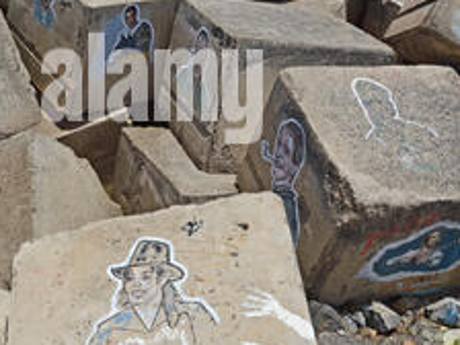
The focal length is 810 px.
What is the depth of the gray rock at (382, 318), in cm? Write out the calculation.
Endpoints: (366, 306), (397, 331)
Actual size ≈ 15.7 cm
Apparent size = √((397 - 366)² + (331 - 306)²) = 40 px
Depth = focal length · actual size / apparent size = 810 · 15.7 / 40 = 317.9 cm
